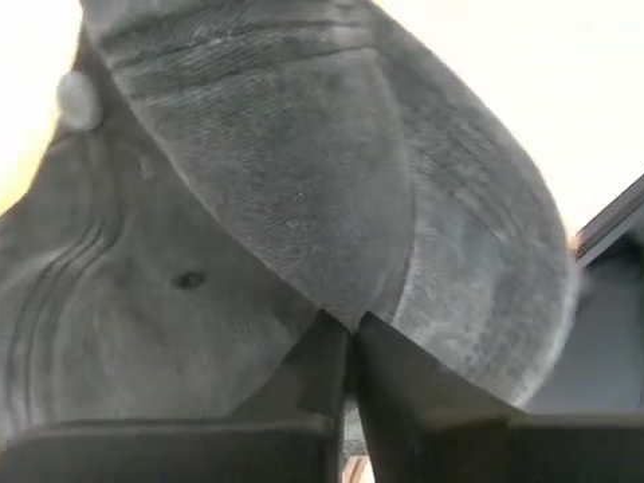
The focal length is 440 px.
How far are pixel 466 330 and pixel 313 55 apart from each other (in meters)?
0.080

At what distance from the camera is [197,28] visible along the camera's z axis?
0.092 metres

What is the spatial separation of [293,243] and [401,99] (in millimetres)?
41

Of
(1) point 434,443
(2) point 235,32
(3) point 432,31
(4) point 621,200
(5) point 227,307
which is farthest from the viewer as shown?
(4) point 621,200

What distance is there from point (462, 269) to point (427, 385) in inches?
2.11

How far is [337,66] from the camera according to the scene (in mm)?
94

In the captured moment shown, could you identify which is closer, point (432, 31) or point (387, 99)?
point (387, 99)

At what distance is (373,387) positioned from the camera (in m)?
0.080

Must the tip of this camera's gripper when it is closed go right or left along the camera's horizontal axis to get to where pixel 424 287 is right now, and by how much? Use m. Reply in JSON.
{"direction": "right", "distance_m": 0.021}

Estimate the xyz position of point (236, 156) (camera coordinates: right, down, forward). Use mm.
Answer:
(-19, -19, 98)

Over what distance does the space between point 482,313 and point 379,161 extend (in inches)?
2.06

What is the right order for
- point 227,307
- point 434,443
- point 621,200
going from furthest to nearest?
point 621,200 > point 227,307 > point 434,443

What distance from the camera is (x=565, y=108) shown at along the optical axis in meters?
0.222

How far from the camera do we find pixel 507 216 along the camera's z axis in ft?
0.372

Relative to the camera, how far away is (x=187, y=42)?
0.304 feet

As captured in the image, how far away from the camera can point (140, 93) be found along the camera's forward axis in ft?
0.317

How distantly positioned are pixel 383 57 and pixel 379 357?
0.064m

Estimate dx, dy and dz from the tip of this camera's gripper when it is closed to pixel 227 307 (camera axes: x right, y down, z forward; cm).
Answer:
(-3.0, -0.2, 0.6)

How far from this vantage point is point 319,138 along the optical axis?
97 mm

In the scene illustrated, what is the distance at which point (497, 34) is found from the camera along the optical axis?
0.208 meters

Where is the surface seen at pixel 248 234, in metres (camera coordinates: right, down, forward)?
(-0.017, -0.002, 0.103)

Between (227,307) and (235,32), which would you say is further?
(227,307)

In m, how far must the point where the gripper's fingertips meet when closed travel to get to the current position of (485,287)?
0.040

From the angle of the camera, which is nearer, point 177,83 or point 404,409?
point 404,409

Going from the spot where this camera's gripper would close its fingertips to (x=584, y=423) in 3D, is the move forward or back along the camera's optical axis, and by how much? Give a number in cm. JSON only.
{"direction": "back", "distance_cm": 7.4}

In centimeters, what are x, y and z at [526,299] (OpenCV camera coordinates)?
(5.6, 1.6, 12.1)
